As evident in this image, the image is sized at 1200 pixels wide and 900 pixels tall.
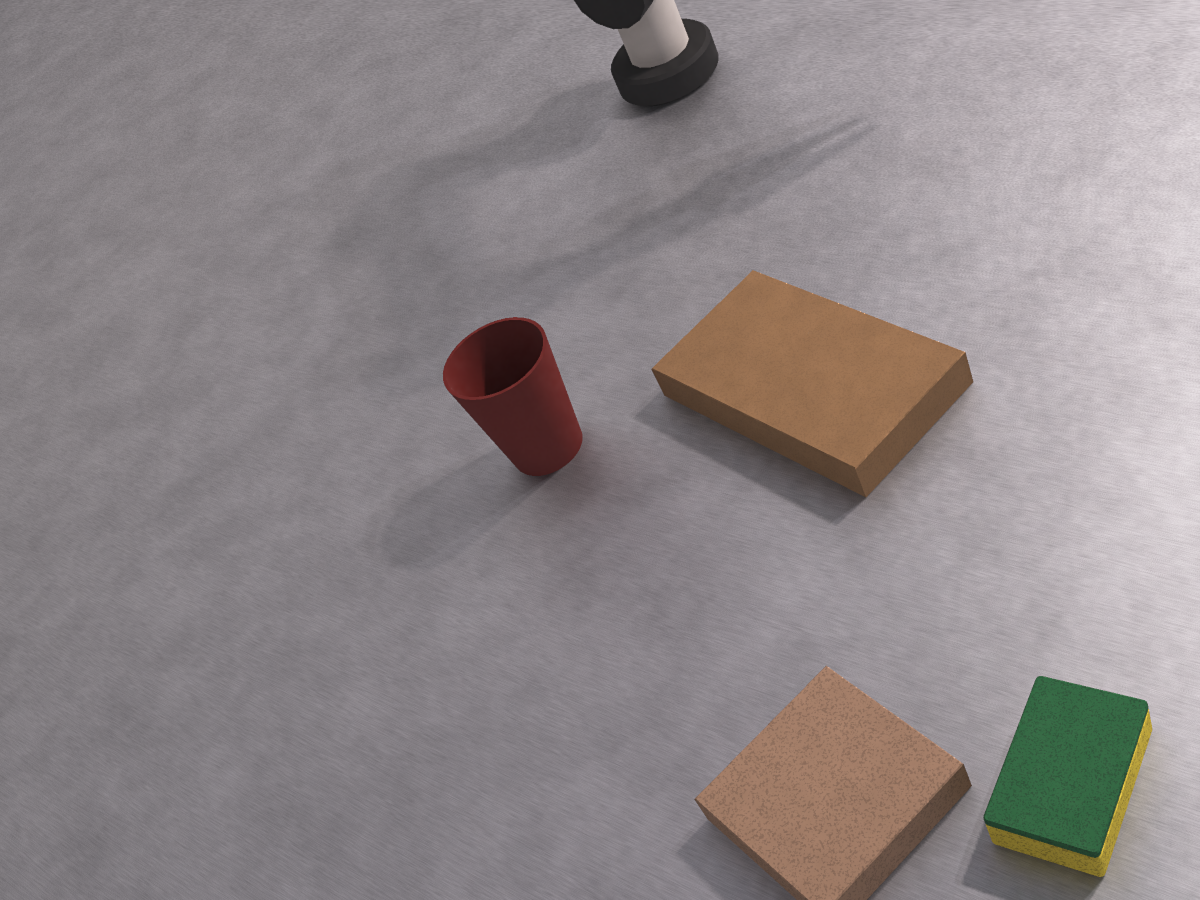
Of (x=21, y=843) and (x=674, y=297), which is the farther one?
(x=674, y=297)

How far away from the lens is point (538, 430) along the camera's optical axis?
3.661 feet

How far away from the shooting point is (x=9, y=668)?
1253 mm

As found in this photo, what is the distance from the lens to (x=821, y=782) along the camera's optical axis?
844 mm

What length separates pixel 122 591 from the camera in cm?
126.6

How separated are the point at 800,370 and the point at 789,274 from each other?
16.3 cm

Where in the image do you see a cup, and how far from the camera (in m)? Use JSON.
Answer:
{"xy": [523, 408], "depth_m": 1.092}

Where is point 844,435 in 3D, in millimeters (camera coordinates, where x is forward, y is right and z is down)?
(1016, 179, -11)

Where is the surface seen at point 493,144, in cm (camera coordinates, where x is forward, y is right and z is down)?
(154.6, -11.9, -34.1)

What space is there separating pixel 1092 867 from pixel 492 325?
61.6cm

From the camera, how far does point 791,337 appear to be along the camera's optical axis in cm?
110.7

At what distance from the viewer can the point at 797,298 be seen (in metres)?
1.135

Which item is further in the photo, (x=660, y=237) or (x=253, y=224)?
(x=253, y=224)

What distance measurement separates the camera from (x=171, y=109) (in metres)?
1.936

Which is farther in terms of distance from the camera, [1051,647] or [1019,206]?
[1019,206]

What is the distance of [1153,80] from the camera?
3.945 feet

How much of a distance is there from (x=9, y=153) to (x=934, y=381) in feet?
5.153

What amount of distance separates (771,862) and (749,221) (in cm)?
65.0

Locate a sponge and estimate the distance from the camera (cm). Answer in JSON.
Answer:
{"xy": [1069, 774], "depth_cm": 78.7}
